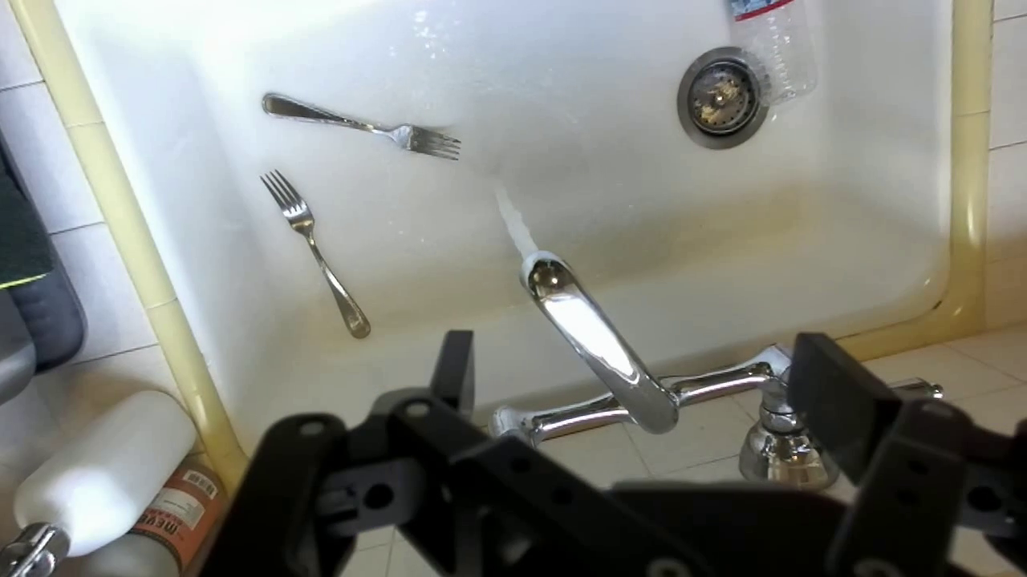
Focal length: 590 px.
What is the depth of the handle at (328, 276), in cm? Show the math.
Real span: about 12.9 cm
Edge pixels: (308, 242), (365, 337)
Apparent span = sqrt((365 - 308)^2 + (337 - 242)^2) = 111 px
Distance = focal length * real span / apparent span = 590 * 12.9 / 111 = 68.6 cm
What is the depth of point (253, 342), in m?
0.61
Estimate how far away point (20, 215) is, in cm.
41.2
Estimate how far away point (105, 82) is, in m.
0.48
